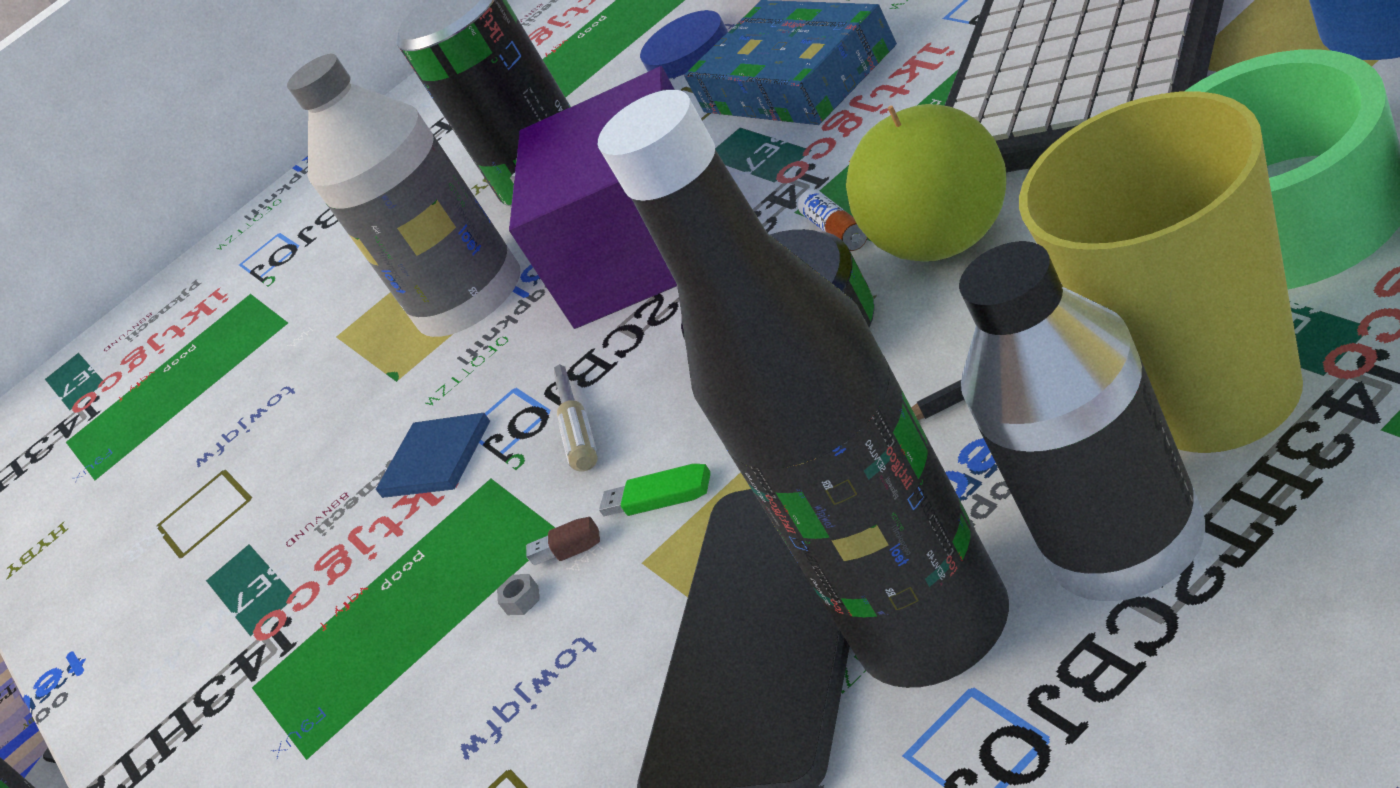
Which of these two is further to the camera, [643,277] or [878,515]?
[643,277]

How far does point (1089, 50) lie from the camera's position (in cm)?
82.7

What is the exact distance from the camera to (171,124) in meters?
1.169

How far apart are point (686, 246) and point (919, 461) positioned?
0.377 feet

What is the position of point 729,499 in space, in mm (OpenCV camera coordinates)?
(12, 44, 716)

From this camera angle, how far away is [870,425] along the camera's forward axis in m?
0.540

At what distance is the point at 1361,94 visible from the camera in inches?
25.84

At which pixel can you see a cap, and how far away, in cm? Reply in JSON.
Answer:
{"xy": [683, 42], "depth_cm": 105.4}

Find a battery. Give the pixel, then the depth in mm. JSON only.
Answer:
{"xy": [831, 218], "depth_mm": 827}

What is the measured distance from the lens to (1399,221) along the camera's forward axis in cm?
66.5

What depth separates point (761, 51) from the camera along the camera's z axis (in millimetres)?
959

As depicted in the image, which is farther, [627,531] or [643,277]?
[643,277]

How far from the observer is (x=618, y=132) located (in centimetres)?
49.8

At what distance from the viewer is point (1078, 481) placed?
1.828 ft

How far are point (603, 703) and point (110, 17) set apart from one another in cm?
68.3

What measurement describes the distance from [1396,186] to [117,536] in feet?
2.222

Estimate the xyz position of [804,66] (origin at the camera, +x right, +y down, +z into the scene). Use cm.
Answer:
(5.6, -17.7, 92.2)

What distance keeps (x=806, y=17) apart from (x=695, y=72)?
0.230 feet
